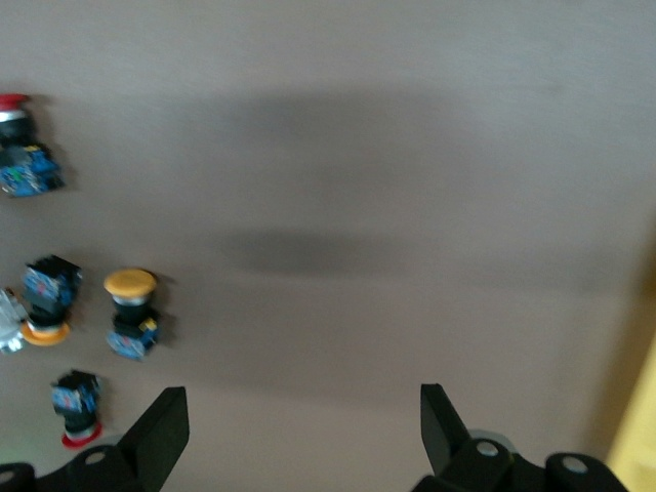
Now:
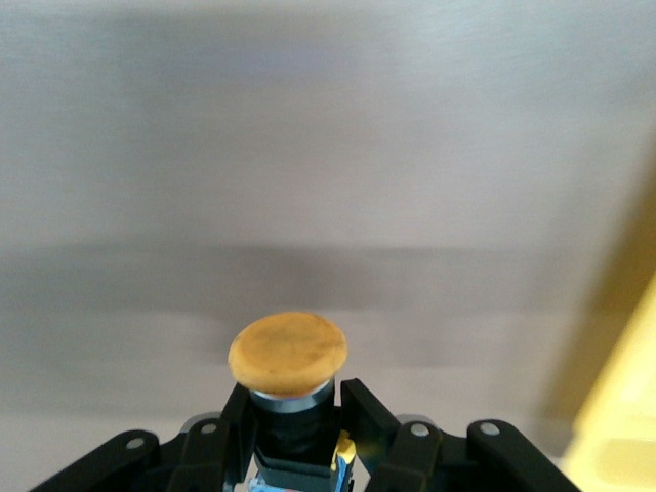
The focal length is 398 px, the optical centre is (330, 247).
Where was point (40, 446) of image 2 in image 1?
[207, 417]
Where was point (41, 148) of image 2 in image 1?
[253, 220]
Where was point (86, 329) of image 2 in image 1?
[255, 333]
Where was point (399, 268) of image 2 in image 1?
[469, 305]
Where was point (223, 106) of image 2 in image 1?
[362, 199]
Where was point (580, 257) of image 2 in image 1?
[607, 306]
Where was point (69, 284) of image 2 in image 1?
[251, 302]
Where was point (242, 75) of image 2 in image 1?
[374, 183]
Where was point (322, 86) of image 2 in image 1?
[422, 190]
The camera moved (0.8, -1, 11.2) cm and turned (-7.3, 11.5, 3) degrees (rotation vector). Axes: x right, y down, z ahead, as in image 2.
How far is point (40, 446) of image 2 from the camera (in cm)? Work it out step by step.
Same point in image 1: (207, 417)
Lens distortion: small
With the camera's turn undone = (207, 417) rotated by (7.3, -11.5, -3) degrees = (129, 380)
Disparity in x = 129 - 40 = 89 px
Pixels from centre = 129 - 330 = -201 px
Depth = (focal length * move right - pixels from centre * move ahead) / disparity = (398 * 0.8 - (-201) * 11.2) / 89 = (318.4 - (-2251.2)) / 89 = 2569.6 / 89 = 28.9 cm
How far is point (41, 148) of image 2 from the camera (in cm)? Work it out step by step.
Same point in image 1: (253, 220)
Lens distortion: small
With the camera's turn undone = (253, 220) rotated by (7.3, -11.5, -3) degrees = (160, 171)
Disparity in x = 160 - 41 = 119 px
Pixels from centre = 160 - 330 = -170 px
Depth = (focal length * move right - pixels from centre * move ahead) / disparity = (398 * 0.8 - (-170) * 11.2) / 119 = (318.4 - (-1904)) / 119 = 2222.4 / 119 = 18.7 cm
